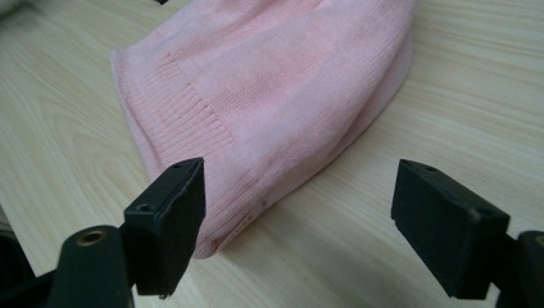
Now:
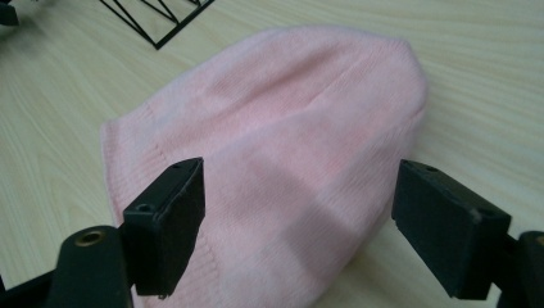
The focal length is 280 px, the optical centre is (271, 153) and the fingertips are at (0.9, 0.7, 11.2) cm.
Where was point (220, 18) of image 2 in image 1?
out of view
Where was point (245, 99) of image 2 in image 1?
[254, 10]
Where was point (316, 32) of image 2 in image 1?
out of view
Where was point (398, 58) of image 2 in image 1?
out of view
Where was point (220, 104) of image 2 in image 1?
[229, 18]
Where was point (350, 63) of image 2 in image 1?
out of view
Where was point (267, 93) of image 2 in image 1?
[275, 4]
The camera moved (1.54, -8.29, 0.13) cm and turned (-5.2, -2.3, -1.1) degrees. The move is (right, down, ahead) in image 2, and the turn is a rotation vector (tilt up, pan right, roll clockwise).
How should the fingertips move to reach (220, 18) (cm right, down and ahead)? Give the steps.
In image 1: out of view, so can't triangulate
Depth by eye ~ 27.4 cm
Right of the camera = (x - centre x) * depth / focal length = (220 - 271) * 27.4 / 280 = -5.0 cm
Down from the camera = (y - centre y) * depth / focal length = (18 - 153) * 27.4 / 280 = -13.2 cm
Offset = (right, down, depth) - fingertips = (-5.0, -13.2, 27.4) - (0.9, 0.7, 11.2) = (-5.9, -13.9, 16.2) cm
Between the fingers? no
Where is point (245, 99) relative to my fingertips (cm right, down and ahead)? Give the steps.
In image 1: (254, 10)
Lens distortion: small
Corrected for the turn = (254, 10) rotated by (5.2, 2.3, 1.1) degrees = (268, -24)
Parallax in y = -24 - 99 = -123 px
Pixels from centre = -24 - 153 = -177 px
Depth = (focal length * move down - pixels from centre * move ahead) / parallax = (280 * (-8.29) - (-177) * 0.13) / (-123) = (-2321.2 - (-23.01)) / (-123) = -2298.19 / (-123) = 18.7 cm
Right of the camera = (x - centre x) * depth / focal length = (245 - 271) * 18.7 / 280 = -1.7 cm
Down from the camera = (y - centre y) * depth / focal length = (99 - 153) * 18.7 / 280 = -3.6 cm
Offset = (right, down, depth) - fingertips = (-1.7, -3.6, 18.7) - (0.9, 0.7, 11.2) = (-2.6, -4.3, 7.5) cm
Between the fingers? no
